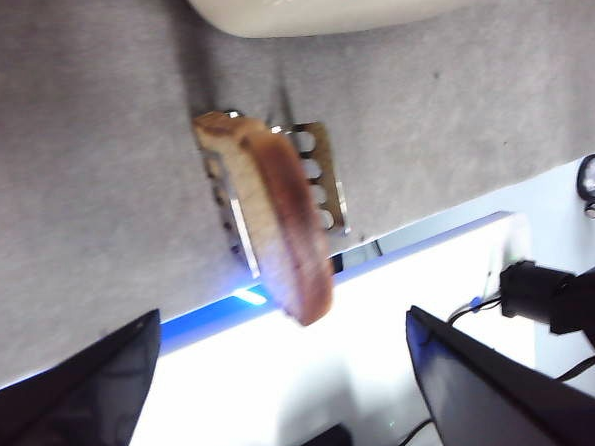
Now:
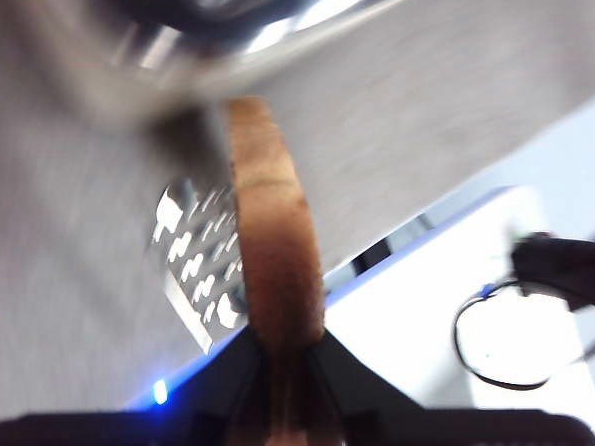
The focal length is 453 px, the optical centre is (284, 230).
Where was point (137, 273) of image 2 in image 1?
[182, 192]
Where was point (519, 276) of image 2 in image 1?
[504, 295]
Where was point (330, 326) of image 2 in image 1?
[342, 301]
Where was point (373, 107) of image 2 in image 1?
[427, 98]
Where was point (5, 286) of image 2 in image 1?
[44, 164]
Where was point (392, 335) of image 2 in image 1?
[392, 324]
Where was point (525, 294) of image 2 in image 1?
[509, 314]
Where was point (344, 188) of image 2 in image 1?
[386, 167]
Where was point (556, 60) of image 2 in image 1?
[570, 109]
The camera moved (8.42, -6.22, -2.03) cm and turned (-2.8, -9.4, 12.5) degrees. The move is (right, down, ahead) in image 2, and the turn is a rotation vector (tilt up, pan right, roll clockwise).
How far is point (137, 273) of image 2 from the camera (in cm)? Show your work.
Match in image 1: (182, 192)
Lens distortion: small
Corrected for the turn = (182, 192) rotated by (2.8, 9.4, -12.5) degrees = (249, 186)
Disparity in x = 249 - 137 = 112 px
Pixels from centre = 249 - 284 = -35 px
Depth = (focal length × move right - pixels from centre × move ahead) / disparity = (453 × 8.42 - (-35) × (-2.03)) / 112 = (3814.26 - 71.05) / 112 = 3743.21 / 112 = 33.4 cm
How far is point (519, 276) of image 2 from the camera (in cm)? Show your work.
Match in image 1: (504, 295)
Lens distortion: small
Corrected for the turn = (504, 295) rotated by (2.8, 9.4, -12.5) degrees = (611, 216)
Disparity in x = 611 - 519 = 92 px
Pixels from centre = 611 - 284 = 327 px
Depth = (focal length × move right - pixels from centre × move ahead) / disparity = (453 × 8.42 - 327 × (-2.03)) / 92 = (3814.26 - (-663.81)) / 92 = 4478.07 / 92 = 48.7 cm
